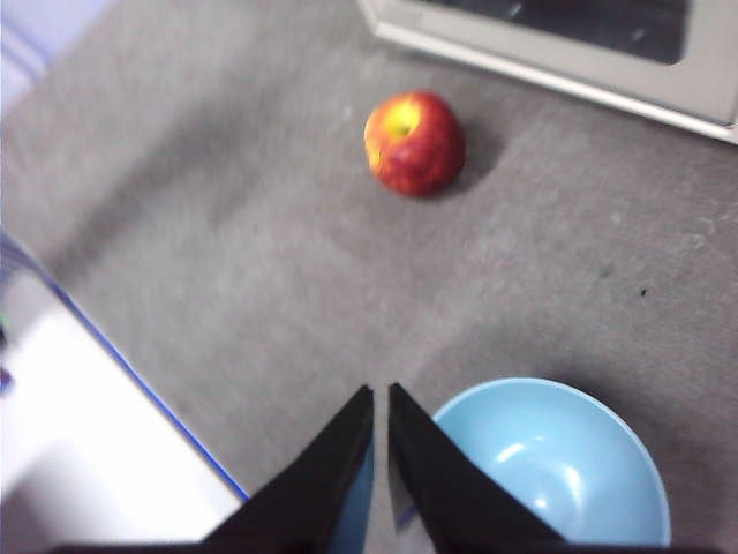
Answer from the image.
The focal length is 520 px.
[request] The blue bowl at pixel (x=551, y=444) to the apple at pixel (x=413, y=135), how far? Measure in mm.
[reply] approximately 214 millimetres
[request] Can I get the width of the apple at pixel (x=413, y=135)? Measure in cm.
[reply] approximately 6.9 centimetres
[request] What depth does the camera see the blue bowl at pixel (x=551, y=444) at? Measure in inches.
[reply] approximately 11.7 inches
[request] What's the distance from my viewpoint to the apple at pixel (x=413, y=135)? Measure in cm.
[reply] approximately 35.4 centimetres
